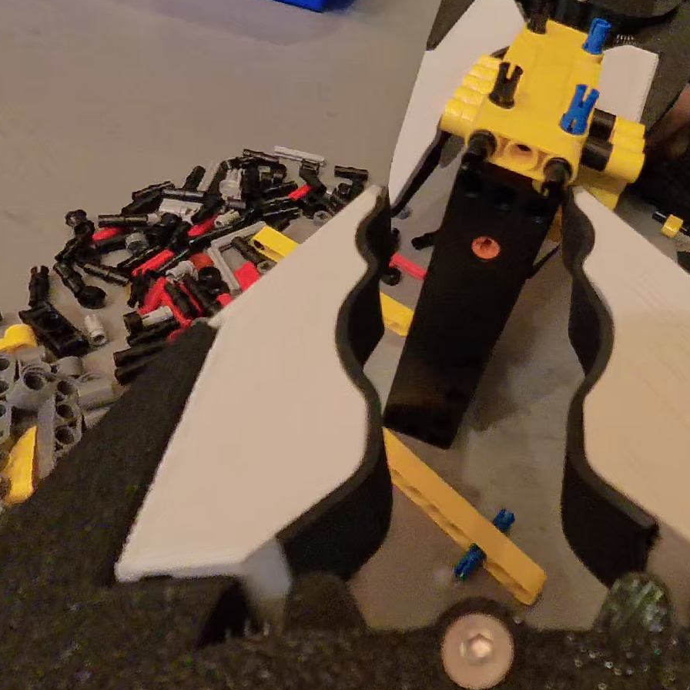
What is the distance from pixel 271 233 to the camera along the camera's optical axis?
0.818 ft

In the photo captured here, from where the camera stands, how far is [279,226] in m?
0.255

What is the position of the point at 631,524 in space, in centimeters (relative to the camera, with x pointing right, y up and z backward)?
(3.1, -1.9, -6.6)

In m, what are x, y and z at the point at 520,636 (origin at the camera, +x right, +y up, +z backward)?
(0.016, -0.025, -0.057)

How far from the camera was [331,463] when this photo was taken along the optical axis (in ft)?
0.253

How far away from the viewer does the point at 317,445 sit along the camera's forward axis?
7.9 centimetres

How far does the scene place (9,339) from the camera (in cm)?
21.2

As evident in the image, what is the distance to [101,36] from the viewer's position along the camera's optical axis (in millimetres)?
346

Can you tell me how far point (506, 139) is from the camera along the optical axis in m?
0.127

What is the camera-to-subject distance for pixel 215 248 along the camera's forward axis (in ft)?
0.815

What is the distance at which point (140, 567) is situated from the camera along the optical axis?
72mm
